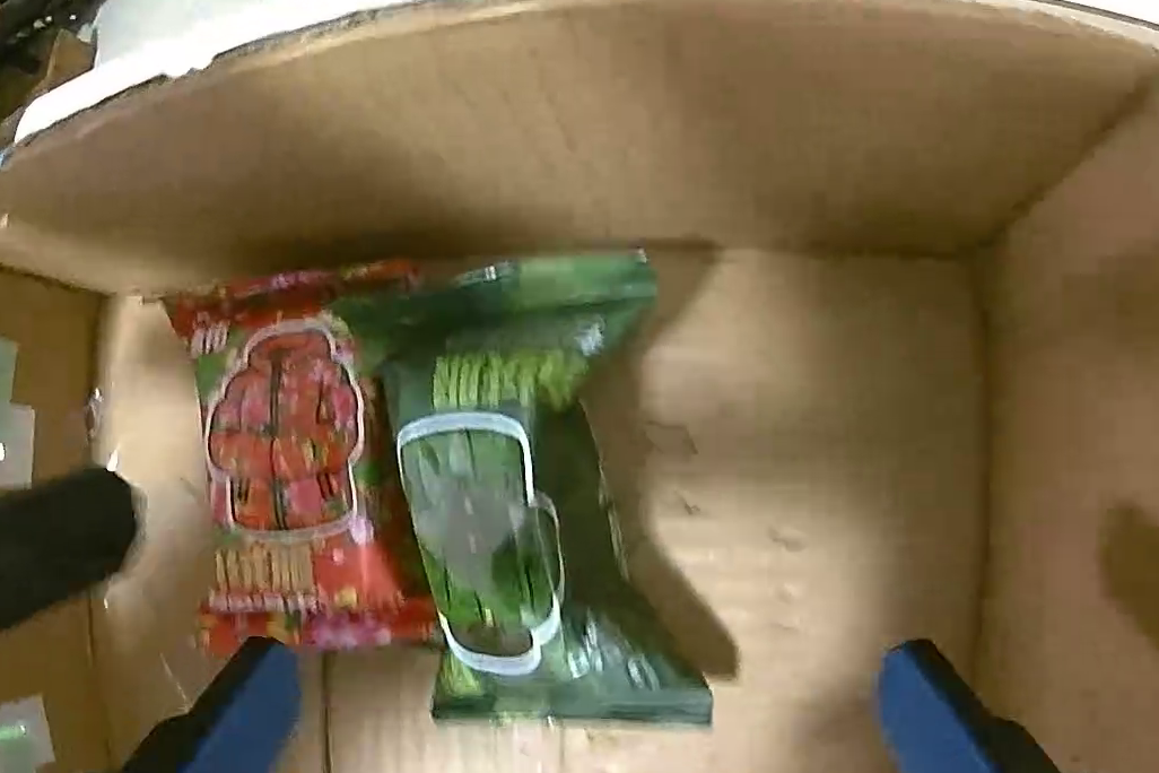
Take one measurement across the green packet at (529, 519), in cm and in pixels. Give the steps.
True size ≈ 10.7 cm
Endpoints: (496, 265), (556, 717)
Size in pixels = sqrt((556 - 496)^2 + (717 - 265)^2) = 456 px
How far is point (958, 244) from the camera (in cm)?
15.9
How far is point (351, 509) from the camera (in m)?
0.174
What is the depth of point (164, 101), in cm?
10.3
